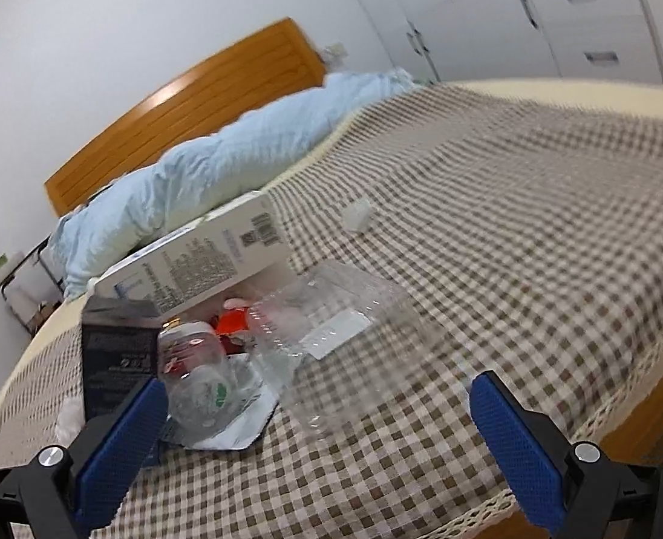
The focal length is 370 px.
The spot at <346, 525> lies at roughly 17 centimeters from the camera.
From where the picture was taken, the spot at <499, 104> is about 59 centimeters away.
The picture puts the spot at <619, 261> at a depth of 20 centimeters.
